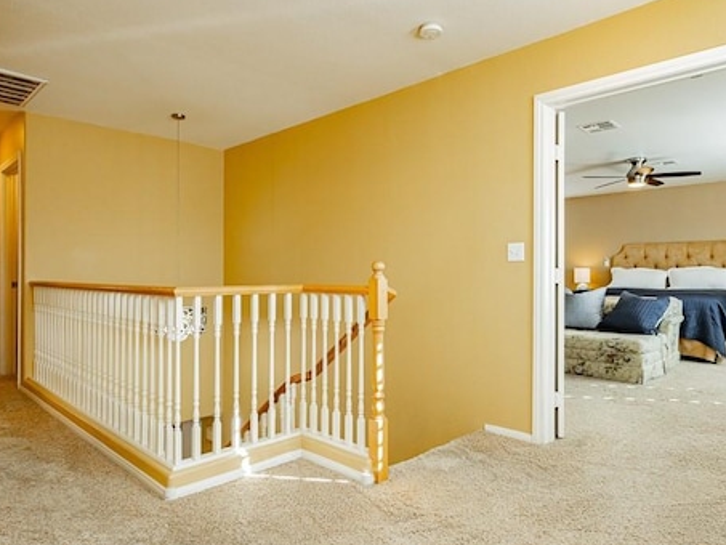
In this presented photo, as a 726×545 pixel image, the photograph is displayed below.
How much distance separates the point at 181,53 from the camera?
3.21 metres

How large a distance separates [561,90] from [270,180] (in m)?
2.96

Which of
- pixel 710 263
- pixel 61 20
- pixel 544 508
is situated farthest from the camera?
pixel 710 263

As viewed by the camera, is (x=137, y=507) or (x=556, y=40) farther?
(x=556, y=40)

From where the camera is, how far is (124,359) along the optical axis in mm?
2821

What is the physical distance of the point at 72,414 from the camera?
3.32 metres

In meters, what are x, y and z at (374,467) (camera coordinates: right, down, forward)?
(0.06, 0.92, 2.34)

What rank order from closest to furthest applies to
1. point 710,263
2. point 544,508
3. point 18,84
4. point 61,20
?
point 544,508 → point 61,20 → point 18,84 → point 710,263

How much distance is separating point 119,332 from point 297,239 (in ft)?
6.59

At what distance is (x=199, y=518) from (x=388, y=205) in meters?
2.45

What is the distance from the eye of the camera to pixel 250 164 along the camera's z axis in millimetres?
5176

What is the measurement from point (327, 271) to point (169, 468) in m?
2.29

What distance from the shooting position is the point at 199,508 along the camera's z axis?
2123 mm

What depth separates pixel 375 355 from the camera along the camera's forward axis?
242cm

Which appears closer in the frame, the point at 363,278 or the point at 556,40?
the point at 556,40

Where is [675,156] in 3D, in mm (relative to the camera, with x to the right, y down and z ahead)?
(3636, -1347, 5678)

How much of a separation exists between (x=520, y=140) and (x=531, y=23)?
1.98 feet

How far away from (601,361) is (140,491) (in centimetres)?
401

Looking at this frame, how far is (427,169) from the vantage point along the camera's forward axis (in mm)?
3480

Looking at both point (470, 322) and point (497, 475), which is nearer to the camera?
point (497, 475)

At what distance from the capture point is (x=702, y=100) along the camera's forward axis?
391cm

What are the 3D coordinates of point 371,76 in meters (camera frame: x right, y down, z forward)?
(0.06, -1.32, 3.46)

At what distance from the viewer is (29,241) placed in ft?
14.2
